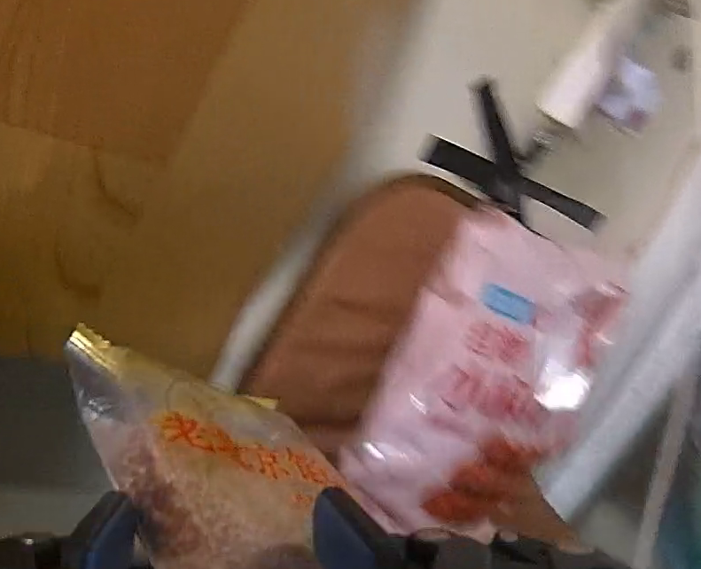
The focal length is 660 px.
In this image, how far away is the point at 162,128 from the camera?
0.286 m

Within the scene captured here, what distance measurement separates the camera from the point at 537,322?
1.257 ft

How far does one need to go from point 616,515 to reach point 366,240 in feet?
1.492

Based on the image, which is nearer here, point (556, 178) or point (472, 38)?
point (472, 38)

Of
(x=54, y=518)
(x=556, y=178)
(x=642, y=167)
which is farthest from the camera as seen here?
(x=642, y=167)

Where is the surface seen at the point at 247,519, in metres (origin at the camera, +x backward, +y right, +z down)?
(-0.138, -0.022, 0.052)

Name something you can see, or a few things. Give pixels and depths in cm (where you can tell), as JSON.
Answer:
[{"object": "pink snack bag", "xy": [485, 383], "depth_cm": 38.0}, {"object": "clear snack packet", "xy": [219, 479]}, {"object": "brown chair cushion", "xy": [360, 311], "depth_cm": 41.4}]

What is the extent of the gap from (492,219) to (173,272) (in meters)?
0.177

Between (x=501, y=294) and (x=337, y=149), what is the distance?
0.122 metres

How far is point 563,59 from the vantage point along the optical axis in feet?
1.382

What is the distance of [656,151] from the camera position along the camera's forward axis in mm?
555

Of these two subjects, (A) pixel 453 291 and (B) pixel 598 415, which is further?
(B) pixel 598 415

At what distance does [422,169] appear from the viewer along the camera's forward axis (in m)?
0.410

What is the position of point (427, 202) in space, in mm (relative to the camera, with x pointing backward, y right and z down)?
(-406, 48, -51)

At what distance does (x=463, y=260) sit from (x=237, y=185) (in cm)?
13.0

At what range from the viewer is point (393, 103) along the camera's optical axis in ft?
1.217

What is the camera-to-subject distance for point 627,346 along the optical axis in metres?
0.636

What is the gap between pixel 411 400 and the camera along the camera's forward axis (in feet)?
1.268
